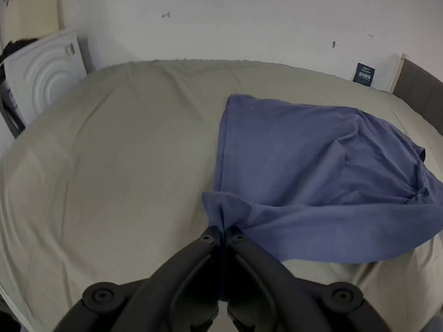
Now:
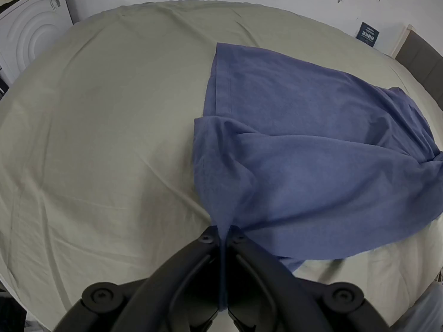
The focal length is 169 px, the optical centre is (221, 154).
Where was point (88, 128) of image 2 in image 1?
[99, 206]
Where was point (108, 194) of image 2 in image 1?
[118, 268]
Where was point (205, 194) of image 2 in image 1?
hidden
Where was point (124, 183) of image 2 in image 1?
[131, 262]
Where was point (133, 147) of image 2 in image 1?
[138, 232]
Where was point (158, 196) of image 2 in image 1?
hidden
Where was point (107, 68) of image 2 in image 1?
[115, 143]
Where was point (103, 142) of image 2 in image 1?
[113, 223]
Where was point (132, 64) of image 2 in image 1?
[136, 142]
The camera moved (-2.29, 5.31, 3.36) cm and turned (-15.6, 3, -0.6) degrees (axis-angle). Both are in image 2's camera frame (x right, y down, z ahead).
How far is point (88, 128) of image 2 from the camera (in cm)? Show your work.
In image 1: (99, 206)
Lens distortion: too large to triangulate
Depth by eye ≈ 17.0 cm
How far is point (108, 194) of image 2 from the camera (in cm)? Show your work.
In image 1: (118, 268)
Lens distortion: too large to triangulate
Depth by eye ≈ 13.7 cm
